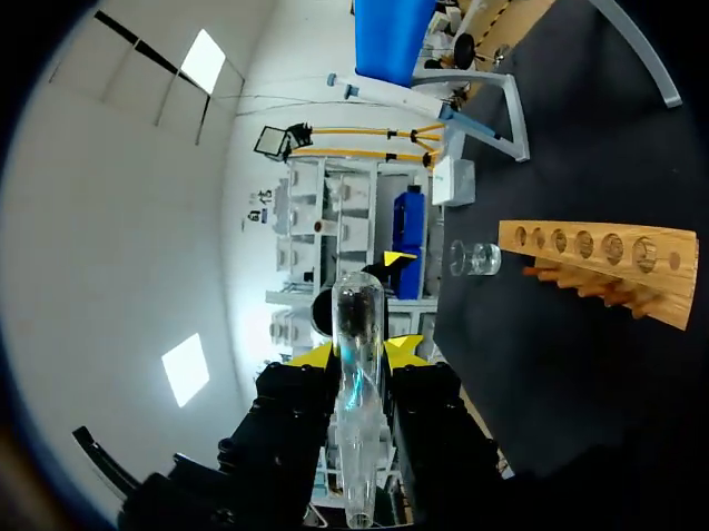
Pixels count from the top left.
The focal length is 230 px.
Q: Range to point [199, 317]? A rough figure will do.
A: 205 centimeters
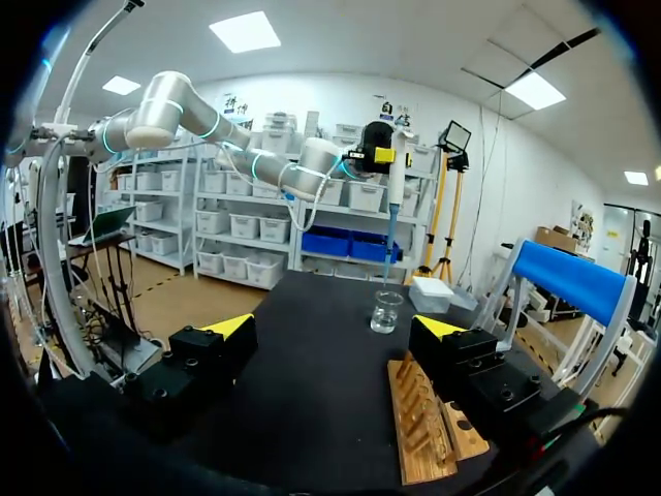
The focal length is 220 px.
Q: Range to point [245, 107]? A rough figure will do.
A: 224 centimeters
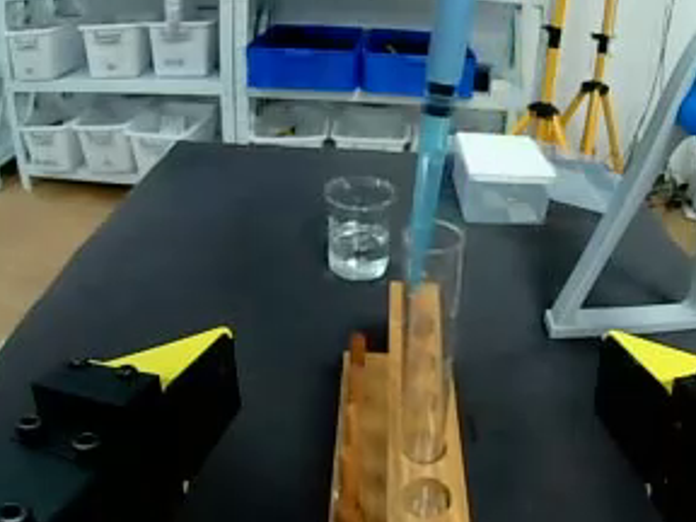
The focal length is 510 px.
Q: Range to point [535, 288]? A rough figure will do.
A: 47 centimeters
